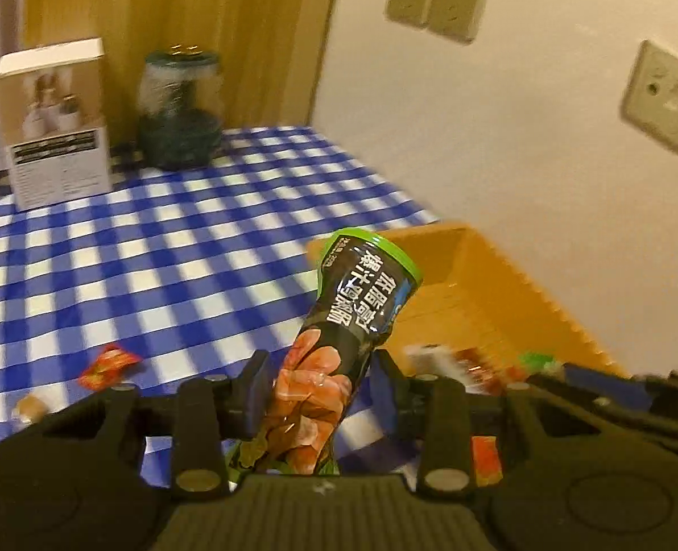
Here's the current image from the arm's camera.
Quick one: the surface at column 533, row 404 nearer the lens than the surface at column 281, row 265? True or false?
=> true
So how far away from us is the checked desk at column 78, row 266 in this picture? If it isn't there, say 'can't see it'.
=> 14.7 in
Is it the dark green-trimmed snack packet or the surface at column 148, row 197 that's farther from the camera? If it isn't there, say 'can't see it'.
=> the surface at column 148, row 197
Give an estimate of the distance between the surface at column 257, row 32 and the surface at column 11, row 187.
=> 17.8 in
